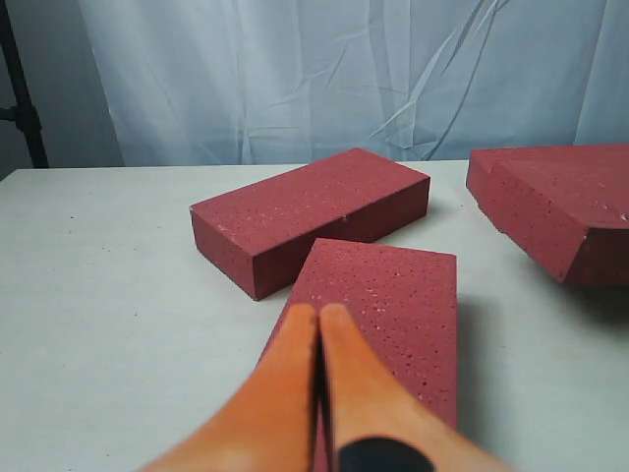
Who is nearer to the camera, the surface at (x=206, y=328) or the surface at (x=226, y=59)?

The nearer one is the surface at (x=206, y=328).

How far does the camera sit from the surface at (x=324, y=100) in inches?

Looks like 28.4 inches.

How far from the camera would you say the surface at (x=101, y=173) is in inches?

I'd estimate 27.2 inches.

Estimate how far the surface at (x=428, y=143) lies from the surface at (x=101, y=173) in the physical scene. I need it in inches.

About 19.1 inches apart.

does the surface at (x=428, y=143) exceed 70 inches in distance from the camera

No

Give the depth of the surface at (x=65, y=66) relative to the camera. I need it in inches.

Approximately 28.5 inches.

